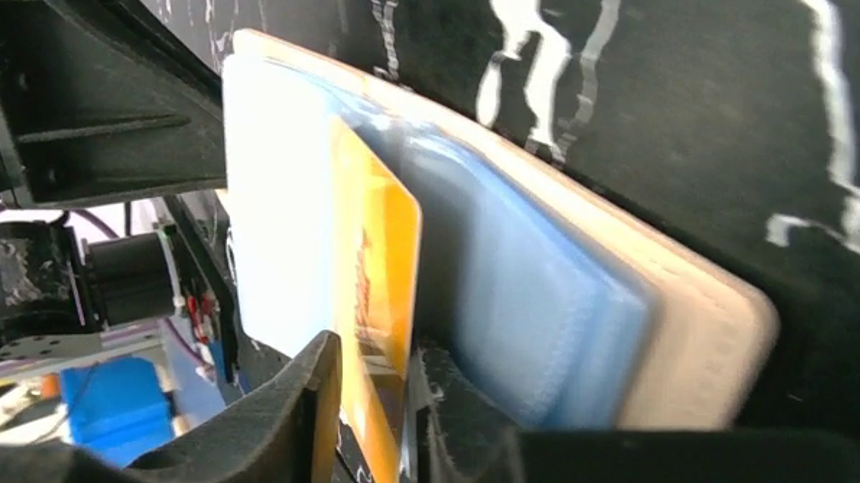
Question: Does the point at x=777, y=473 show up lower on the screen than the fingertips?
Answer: Yes.

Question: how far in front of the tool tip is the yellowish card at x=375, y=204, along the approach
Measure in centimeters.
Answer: I'd say 0.8 cm.

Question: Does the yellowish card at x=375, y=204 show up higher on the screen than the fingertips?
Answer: Yes.

